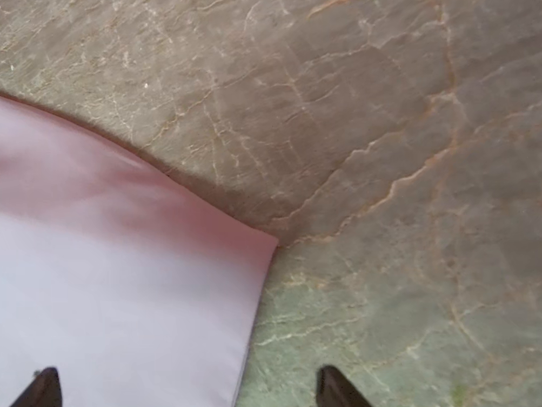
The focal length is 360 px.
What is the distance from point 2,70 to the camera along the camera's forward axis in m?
0.222

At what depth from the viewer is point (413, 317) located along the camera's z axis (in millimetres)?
177

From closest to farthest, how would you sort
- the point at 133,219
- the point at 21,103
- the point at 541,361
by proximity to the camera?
the point at 541,361 → the point at 133,219 → the point at 21,103

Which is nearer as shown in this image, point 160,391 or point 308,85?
point 160,391

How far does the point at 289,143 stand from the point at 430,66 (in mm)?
73

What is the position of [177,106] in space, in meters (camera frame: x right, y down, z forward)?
(-0.055, -0.053, 0.204)

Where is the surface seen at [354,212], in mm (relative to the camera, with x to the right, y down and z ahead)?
(37, 4, 187)

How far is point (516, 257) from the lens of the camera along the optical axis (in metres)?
0.179

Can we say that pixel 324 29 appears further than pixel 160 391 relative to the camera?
Yes

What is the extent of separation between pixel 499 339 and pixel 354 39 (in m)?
0.140

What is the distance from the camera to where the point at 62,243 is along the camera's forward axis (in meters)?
0.194

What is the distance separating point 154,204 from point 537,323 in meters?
0.172

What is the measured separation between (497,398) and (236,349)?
103mm

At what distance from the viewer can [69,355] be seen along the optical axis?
18.2 cm

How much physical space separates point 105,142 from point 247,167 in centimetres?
8.9

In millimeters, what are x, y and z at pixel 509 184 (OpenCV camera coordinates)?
(97, -8, 184)

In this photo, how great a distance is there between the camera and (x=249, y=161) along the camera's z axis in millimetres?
195

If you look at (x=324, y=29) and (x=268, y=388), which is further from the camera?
(x=324, y=29)

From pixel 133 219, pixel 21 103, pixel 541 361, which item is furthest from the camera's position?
pixel 21 103

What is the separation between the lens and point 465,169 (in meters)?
0.186

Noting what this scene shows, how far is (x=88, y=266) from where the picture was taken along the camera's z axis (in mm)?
190

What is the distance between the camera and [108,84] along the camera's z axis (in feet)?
0.692

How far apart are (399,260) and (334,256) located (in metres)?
0.027
